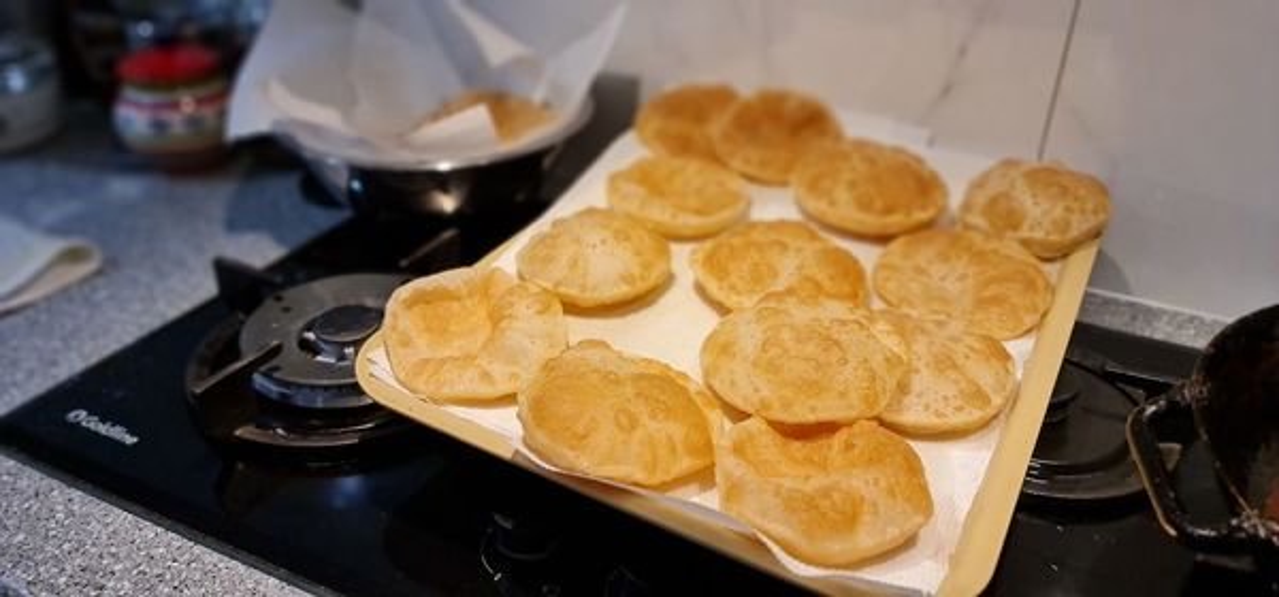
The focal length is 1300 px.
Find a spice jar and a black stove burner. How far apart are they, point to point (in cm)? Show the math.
Spice jar: at (171, 105), depth ≈ 114.1 cm
Black stove burner: at (295, 369), depth ≈ 82.8 cm
Offset across the image ≈ 28.7 cm
Depth offset = 114.1 − 82.8 = 31.3 cm
Total distance = √(offset across the image² + depth offset²) = √(28.7² + 31.3²) = 42.5 cm
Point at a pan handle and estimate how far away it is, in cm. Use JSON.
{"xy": [1164, 478], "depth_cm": 69.4}
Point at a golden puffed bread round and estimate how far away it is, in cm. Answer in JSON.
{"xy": [823, 489], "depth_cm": 68.5}
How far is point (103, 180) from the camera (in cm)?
119.1
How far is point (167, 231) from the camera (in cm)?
110.4
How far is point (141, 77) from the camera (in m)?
1.13
